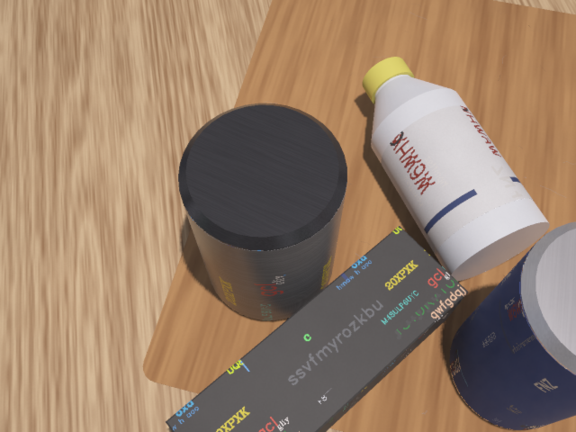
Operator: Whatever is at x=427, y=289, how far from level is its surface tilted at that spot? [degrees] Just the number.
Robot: 0
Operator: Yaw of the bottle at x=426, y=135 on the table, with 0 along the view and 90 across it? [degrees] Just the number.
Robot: 23
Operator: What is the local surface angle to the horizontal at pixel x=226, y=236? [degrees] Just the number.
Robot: 45
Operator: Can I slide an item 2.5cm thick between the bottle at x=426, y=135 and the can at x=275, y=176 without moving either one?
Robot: yep
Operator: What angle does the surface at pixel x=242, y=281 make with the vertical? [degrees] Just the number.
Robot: 0
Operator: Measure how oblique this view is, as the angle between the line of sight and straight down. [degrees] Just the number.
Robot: 26
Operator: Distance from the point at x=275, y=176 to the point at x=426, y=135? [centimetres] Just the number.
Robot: 11.1
